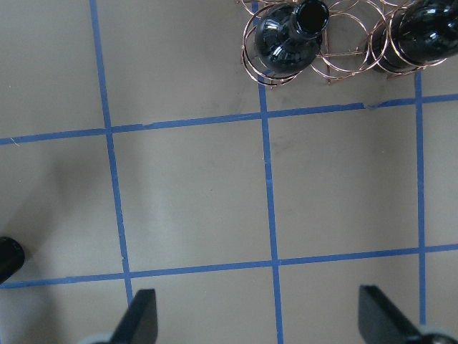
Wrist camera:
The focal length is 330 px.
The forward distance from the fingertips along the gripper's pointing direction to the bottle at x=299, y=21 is 11.3 cm.
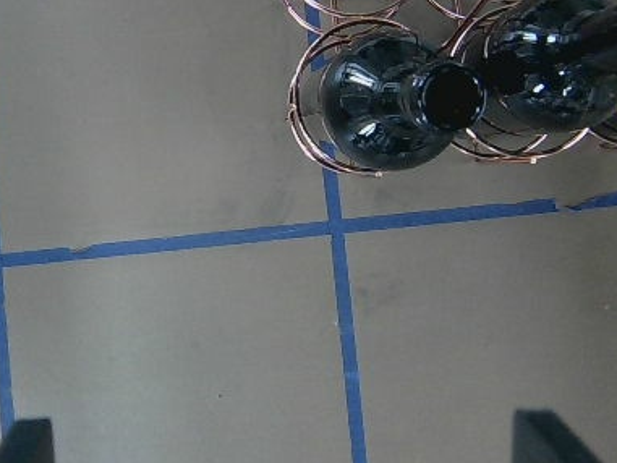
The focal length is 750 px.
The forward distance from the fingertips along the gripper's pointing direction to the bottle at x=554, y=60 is 20.3 cm.
